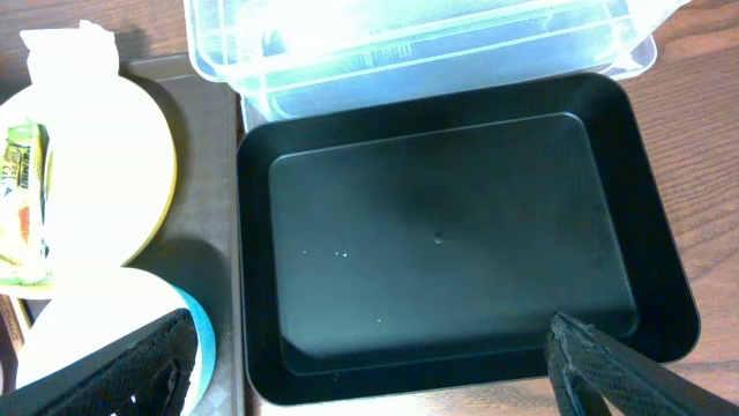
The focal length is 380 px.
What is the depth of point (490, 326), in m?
0.260
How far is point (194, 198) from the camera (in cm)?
30.1
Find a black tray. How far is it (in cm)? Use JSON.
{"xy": [453, 214], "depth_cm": 28.0}
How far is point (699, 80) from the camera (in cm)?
28.9
